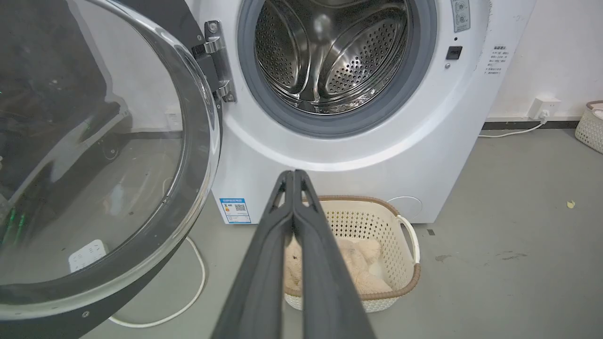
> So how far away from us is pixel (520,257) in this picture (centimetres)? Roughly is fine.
Roughly 58 centimetres.
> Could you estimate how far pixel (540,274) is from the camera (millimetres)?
Roughly 543 millimetres.
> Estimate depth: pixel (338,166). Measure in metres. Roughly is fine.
Roughly 0.54 metres.
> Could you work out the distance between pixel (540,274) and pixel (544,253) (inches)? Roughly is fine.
Roughly 3 inches.
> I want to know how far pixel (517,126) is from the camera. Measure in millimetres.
Roughly 1025 millimetres.
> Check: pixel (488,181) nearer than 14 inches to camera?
No.
